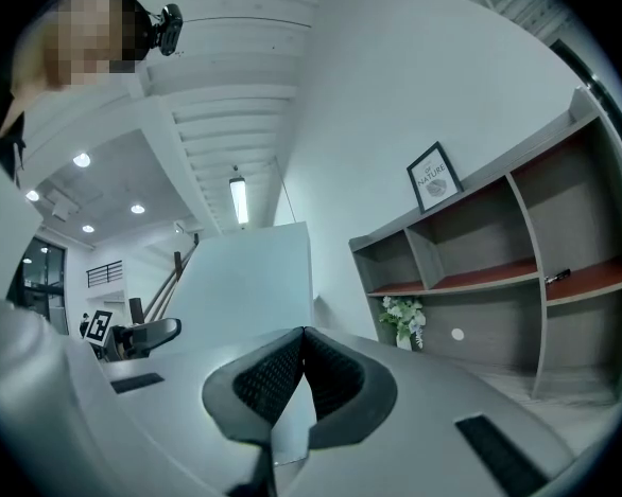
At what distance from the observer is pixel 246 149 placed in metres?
1.732

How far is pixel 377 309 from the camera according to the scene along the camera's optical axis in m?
0.672

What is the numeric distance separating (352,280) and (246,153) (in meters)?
1.932

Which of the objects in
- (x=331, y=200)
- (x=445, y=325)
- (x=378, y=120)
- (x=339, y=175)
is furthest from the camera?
(x=331, y=200)

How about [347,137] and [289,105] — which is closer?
[347,137]

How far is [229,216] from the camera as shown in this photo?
3.128 meters

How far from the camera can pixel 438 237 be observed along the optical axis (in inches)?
18.54

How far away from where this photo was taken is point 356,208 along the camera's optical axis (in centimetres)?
85.6

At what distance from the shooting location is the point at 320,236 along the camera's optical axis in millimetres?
1351

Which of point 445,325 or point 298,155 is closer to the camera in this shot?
point 445,325

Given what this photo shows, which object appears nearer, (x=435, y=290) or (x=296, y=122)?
(x=435, y=290)

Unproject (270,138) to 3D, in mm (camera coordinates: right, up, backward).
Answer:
(-481, 1323, -1676)

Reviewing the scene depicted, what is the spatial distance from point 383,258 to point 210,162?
2.190 metres

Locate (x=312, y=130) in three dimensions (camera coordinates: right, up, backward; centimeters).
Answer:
(1.5, 87.4, -104.2)

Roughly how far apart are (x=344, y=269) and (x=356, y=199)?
493 mm

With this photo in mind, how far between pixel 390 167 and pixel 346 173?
30.3 centimetres

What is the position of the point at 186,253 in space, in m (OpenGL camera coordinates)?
(-4.244, -0.160, -4.639)

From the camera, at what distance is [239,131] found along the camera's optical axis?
57.19 inches

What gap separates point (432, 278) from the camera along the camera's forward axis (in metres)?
0.436

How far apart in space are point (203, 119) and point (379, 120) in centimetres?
162.6

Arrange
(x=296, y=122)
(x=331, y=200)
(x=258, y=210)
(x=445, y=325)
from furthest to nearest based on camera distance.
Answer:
(x=258, y=210) > (x=296, y=122) > (x=331, y=200) > (x=445, y=325)

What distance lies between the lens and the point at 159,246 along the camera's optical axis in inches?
127.00

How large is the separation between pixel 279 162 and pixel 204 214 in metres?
1.533
